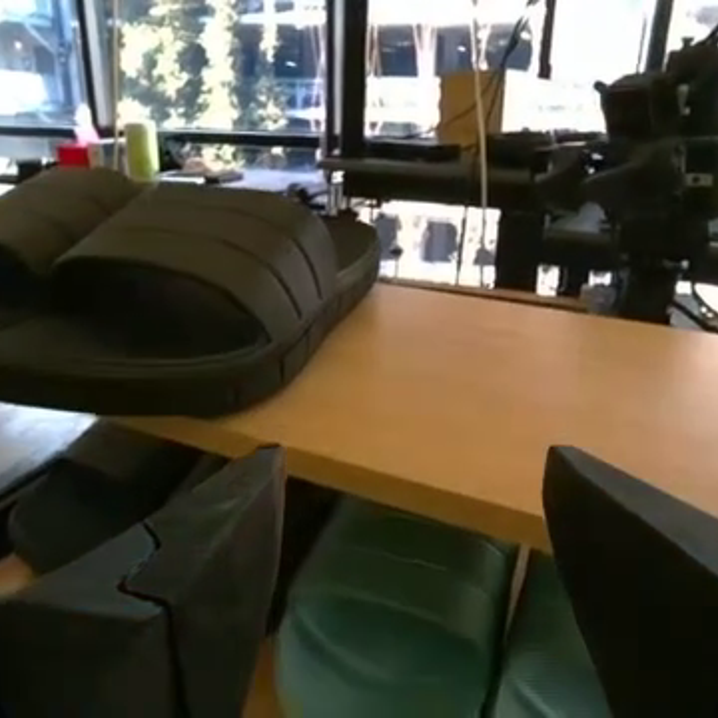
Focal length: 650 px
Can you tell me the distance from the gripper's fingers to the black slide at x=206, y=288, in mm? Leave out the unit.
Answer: 151
